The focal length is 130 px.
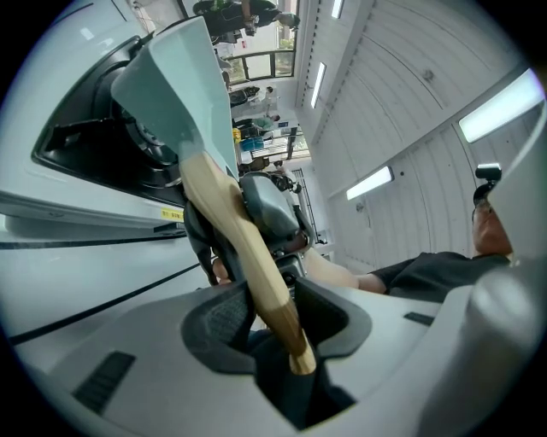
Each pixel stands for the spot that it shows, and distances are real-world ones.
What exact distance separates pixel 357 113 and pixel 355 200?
1.771m

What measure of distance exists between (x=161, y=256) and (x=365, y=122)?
2877 millimetres

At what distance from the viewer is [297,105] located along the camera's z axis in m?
3.538

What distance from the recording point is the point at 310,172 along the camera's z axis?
439.9cm

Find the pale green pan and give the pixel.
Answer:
(175, 77)

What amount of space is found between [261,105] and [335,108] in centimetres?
218.6

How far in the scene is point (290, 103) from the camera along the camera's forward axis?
3.468 meters

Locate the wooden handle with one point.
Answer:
(249, 255)

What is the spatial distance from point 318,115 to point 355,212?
2737mm

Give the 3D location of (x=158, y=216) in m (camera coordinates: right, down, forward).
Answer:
(-0.136, -0.002, 0.122)

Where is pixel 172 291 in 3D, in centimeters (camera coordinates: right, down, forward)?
(-19.1, 13.9, 18.5)

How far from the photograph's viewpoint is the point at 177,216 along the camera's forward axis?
15.5 centimetres

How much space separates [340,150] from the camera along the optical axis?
2.646 m

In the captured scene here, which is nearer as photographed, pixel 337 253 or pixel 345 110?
pixel 345 110

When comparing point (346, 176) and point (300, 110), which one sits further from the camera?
point (300, 110)

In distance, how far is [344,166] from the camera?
8.729ft

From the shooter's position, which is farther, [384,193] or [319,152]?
[319,152]

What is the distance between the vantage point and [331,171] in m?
3.361

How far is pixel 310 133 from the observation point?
142.67 inches
